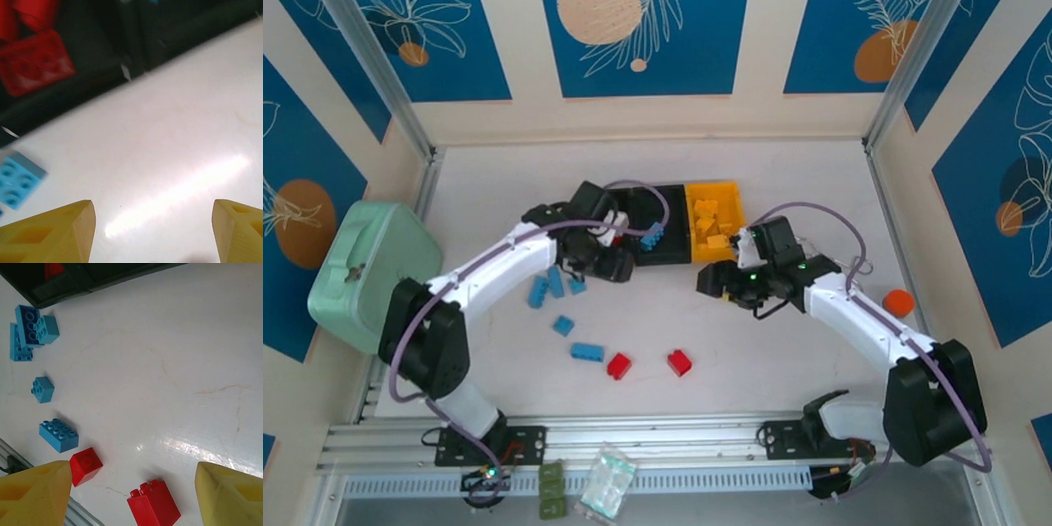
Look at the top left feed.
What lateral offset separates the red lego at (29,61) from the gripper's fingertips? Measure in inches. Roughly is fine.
left 3 in
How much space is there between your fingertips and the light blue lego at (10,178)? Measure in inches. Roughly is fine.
about 5 in
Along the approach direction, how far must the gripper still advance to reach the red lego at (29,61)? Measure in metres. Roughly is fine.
about 0.09 m
